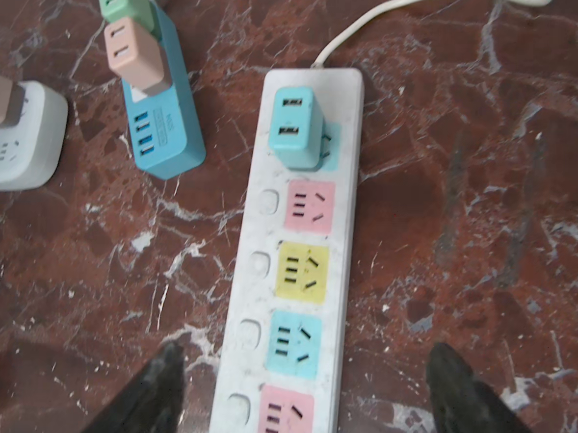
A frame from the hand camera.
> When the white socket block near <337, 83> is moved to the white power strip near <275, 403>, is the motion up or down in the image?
down
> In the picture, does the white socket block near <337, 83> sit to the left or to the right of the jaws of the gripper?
right
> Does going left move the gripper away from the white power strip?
no
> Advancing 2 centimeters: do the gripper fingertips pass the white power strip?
no
